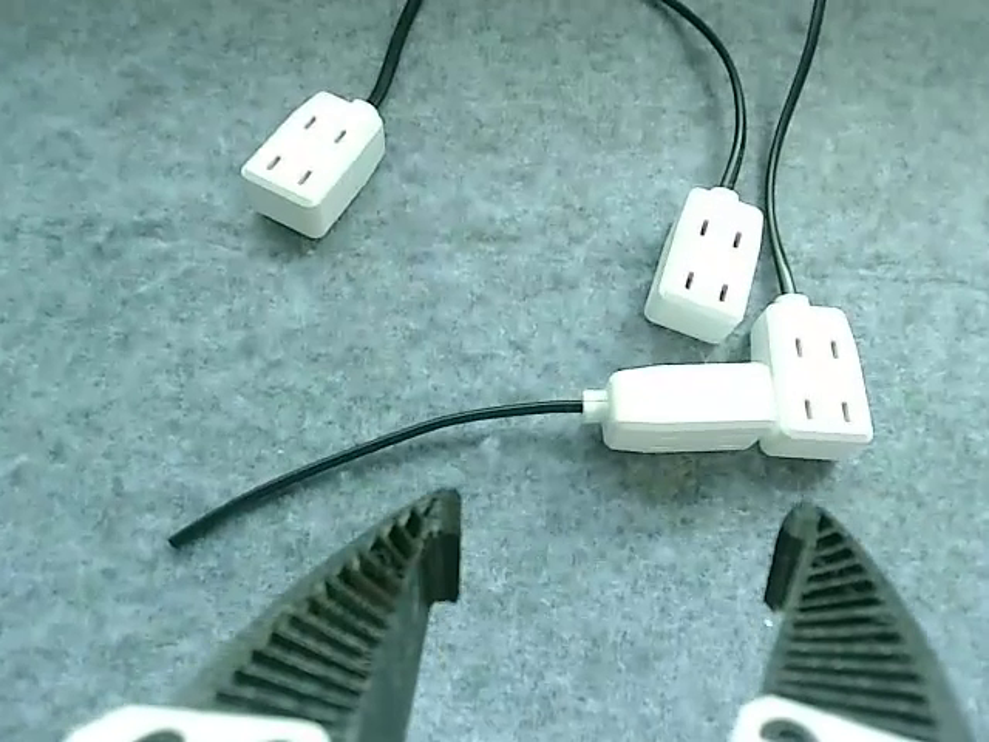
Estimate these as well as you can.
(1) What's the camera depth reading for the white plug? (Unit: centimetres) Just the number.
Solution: 20.7
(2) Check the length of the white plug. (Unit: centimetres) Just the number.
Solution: 5.6
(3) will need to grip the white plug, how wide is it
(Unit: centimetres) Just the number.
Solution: 2.8
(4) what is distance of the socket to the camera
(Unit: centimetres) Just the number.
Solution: 21.8
